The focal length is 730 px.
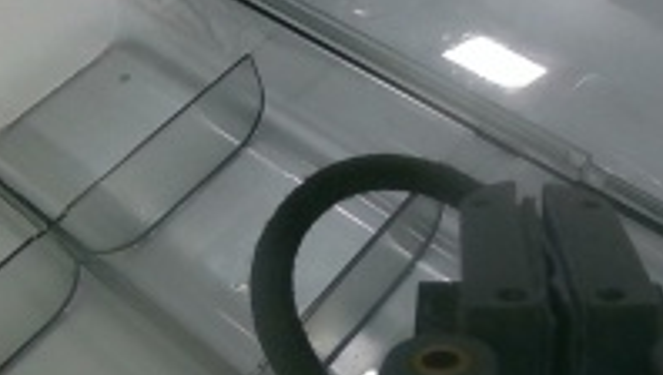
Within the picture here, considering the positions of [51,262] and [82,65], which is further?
[82,65]

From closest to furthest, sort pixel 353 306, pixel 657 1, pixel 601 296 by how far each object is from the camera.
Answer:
pixel 601 296
pixel 353 306
pixel 657 1

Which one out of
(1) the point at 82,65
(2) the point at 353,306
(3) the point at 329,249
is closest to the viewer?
(2) the point at 353,306

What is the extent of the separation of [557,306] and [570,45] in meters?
0.138

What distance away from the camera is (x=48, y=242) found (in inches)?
6.59

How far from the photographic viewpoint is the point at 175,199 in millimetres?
187

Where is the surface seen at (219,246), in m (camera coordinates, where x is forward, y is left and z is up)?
(0.182, 0.026, -0.014)

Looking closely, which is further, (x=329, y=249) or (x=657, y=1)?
(x=657, y=1)

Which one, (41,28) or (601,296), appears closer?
(601,296)

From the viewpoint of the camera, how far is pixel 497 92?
193mm

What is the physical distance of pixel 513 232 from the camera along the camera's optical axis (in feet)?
0.293

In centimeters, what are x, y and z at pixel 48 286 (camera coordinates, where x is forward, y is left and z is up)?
(17.2, 6.0, -2.2)

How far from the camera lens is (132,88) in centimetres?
21.8

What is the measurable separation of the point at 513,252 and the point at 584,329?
0.049 feet

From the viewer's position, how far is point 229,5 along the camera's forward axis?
0.589 ft

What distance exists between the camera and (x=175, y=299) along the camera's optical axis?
17.1 centimetres

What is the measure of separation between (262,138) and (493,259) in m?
0.121

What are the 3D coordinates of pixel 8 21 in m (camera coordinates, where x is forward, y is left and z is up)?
(0.202, 0.080, 0.042)

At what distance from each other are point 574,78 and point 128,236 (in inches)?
4.72

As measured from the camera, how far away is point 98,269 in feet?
0.581

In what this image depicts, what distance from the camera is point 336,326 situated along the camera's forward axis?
0.150 m

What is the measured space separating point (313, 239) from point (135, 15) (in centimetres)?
8.8

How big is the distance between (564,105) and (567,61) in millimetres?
16
